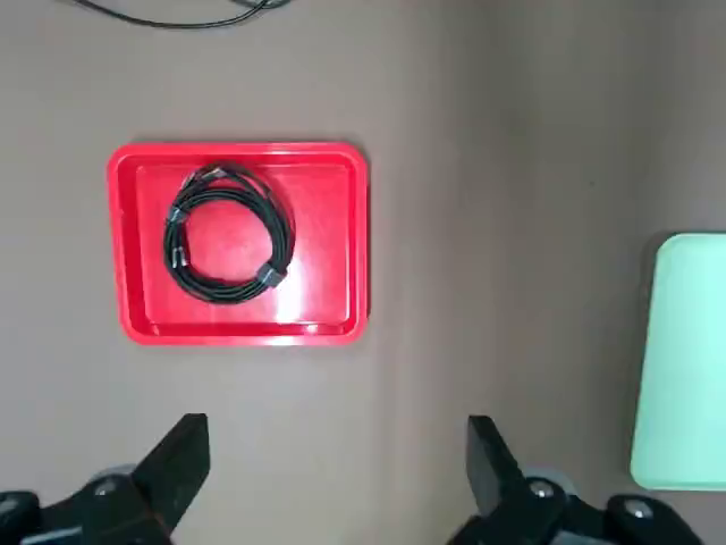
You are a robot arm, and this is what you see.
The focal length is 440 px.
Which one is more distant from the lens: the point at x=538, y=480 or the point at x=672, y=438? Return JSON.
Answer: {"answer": "point at x=672, y=438"}
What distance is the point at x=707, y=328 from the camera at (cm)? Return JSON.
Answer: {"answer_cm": 62.1}
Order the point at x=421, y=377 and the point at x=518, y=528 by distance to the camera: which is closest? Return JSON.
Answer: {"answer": "point at x=518, y=528"}
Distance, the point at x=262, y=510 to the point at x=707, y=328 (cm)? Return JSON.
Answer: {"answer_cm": 70.2}
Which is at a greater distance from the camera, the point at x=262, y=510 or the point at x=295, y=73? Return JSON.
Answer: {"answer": "point at x=262, y=510"}
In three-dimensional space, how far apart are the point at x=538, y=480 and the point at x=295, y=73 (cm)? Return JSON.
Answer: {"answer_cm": 58.1}
